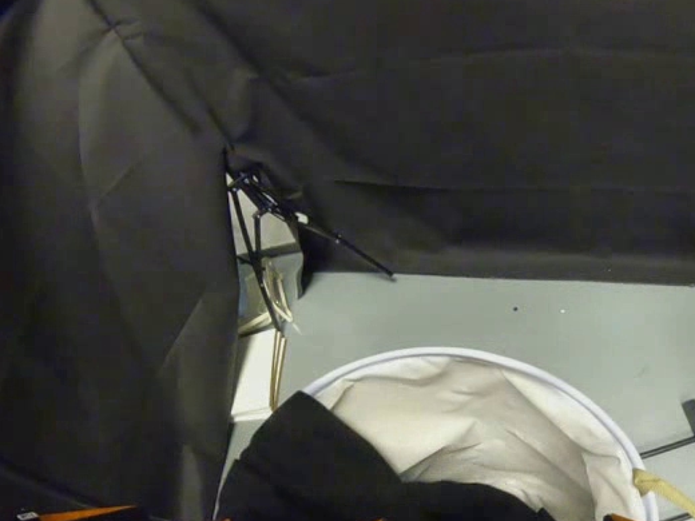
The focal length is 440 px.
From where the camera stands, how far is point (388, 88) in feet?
2.611

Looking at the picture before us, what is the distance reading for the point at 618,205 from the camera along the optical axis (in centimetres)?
82.0

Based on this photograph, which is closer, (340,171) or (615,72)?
(615,72)

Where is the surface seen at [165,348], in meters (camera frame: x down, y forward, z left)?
(0.201, 0.927, 0.441)

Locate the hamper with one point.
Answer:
[564,412]

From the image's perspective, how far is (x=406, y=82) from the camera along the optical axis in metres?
0.768

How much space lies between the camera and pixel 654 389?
73.2 cm

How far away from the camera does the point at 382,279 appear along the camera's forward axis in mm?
1177

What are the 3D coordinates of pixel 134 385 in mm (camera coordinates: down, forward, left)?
(274, 843, 501)

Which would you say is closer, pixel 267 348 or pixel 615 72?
pixel 615 72

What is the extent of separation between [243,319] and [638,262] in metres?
1.066

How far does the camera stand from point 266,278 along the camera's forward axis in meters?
1.175

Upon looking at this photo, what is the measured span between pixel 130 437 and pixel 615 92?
1.248 m

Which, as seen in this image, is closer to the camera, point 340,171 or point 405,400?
point 405,400

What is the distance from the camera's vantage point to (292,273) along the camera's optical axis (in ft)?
4.142

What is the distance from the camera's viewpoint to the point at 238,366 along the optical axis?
1096mm

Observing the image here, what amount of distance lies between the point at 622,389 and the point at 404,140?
0.797m

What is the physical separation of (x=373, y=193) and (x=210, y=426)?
76.4 centimetres
